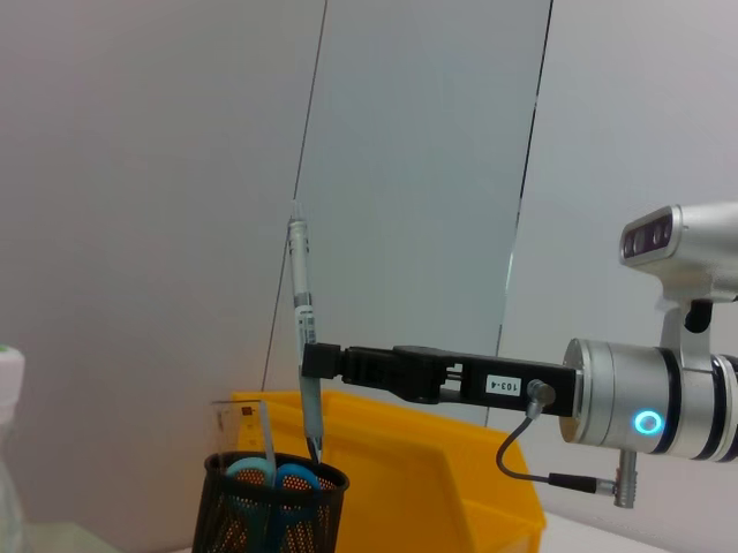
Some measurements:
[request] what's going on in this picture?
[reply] a robot arm's gripper is holding a pen upright over a black mesh cup, with a yellow bin behind it and pale wall panels in the background.
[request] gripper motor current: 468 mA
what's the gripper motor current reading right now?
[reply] 468 mA
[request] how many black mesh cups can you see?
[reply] there is one black mesh cup.
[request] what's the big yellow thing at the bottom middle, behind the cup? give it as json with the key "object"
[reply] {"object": "yellow plastic bin"}
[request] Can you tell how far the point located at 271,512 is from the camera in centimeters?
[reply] The depth is 36.2 centimetres.
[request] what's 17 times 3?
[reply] it's 51
